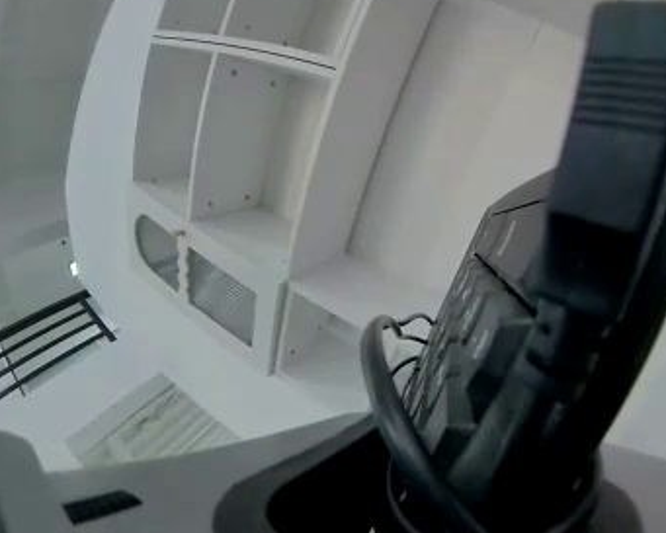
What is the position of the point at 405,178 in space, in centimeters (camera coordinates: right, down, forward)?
(11.5, -14.9, 47.4)

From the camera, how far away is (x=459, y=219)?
0.437 m

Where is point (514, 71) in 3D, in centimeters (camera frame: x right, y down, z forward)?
(25.0, -30.1, 33.7)

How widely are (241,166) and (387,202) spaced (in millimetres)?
270

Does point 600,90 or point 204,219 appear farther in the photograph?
point 204,219

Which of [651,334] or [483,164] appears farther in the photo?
[483,164]

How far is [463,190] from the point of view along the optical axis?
424mm

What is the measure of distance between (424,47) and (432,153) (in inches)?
7.07

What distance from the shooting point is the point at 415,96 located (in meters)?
0.433

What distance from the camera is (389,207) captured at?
1.643 ft

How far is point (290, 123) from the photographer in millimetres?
556

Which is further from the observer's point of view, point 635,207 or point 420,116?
point 420,116

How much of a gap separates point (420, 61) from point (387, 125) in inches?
4.76

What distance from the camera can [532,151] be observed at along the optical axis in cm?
35.1

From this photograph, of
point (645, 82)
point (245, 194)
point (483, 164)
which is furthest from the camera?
point (245, 194)

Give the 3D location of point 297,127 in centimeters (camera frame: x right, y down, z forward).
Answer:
(-7.5, -26.1, 55.1)

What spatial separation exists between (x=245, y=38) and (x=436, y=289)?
497 millimetres

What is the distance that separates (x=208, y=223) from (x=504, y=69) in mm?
547

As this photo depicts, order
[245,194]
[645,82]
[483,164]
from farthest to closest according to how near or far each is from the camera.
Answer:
[245,194] > [483,164] > [645,82]

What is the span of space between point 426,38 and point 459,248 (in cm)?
35.6

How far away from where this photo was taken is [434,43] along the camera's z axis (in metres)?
0.393

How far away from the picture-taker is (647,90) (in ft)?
0.081

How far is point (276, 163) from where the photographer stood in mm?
589
